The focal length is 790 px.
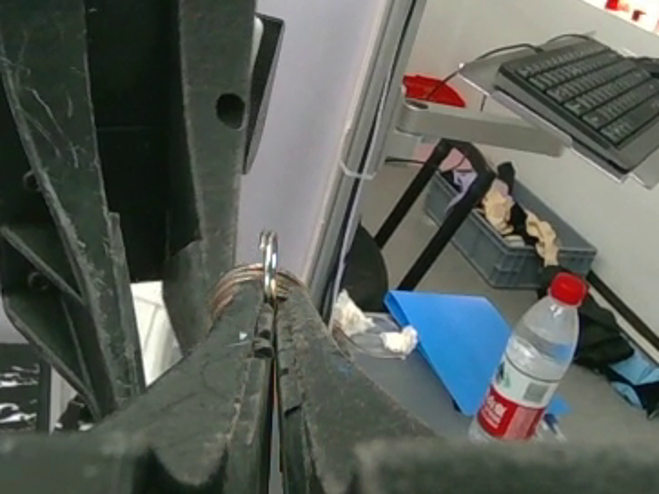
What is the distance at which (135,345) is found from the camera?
6.70 inches

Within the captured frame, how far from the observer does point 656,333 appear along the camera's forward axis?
276.3cm

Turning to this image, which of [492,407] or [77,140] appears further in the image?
[492,407]

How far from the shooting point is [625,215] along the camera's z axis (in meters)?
2.91

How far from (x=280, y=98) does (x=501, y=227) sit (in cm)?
222.8

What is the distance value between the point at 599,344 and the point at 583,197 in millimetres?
699

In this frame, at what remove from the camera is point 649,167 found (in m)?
0.69

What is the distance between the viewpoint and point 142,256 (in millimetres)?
206

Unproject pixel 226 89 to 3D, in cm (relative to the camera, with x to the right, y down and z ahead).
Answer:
(-2.6, -3.9, 19.2)

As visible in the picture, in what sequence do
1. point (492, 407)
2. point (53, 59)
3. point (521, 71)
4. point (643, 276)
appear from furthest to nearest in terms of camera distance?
1. point (643, 276)
2. point (492, 407)
3. point (521, 71)
4. point (53, 59)

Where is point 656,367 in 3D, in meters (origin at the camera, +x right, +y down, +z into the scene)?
(1.039, 0.381, 2.595)

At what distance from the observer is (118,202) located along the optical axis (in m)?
0.20

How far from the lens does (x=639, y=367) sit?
8.476ft

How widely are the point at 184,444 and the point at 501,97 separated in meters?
0.66

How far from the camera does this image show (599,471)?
3.5 cm

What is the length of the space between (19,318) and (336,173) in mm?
683

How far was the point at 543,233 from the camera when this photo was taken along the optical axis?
288.3cm

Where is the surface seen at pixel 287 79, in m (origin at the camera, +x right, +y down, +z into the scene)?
(-0.045, -0.176, 0.813)

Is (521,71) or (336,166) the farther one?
(336,166)

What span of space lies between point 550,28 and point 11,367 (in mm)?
3019

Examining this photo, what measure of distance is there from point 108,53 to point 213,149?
37 millimetres

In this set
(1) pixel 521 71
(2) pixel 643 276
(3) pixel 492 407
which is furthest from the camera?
(2) pixel 643 276
